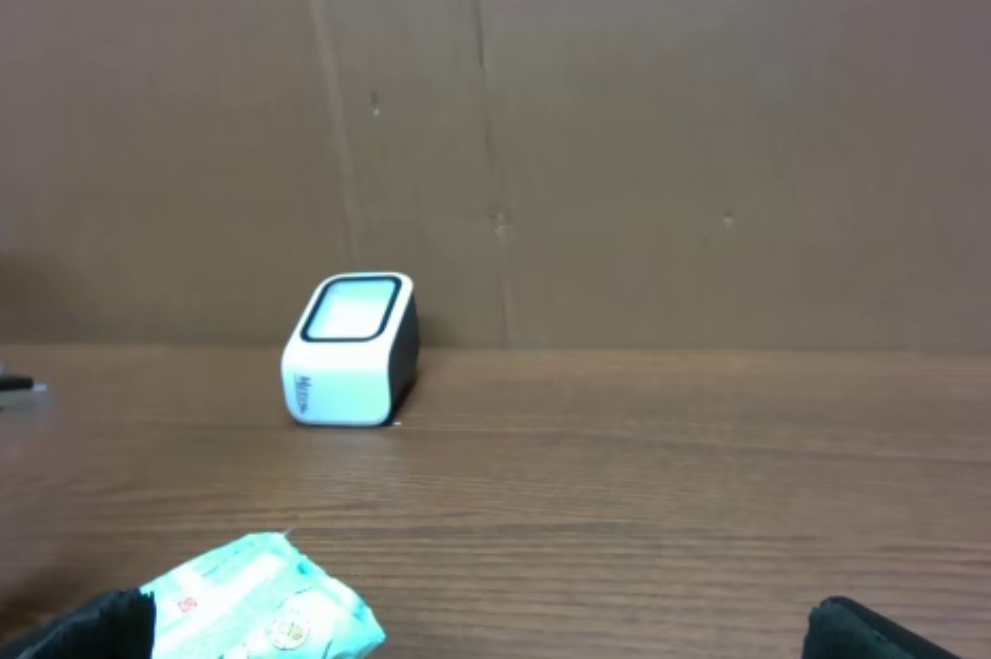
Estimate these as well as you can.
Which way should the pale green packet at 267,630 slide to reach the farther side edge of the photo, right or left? right
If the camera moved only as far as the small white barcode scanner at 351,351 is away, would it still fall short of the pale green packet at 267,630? no
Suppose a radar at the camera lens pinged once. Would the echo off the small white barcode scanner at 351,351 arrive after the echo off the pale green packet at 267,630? yes
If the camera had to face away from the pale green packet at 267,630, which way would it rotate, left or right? right
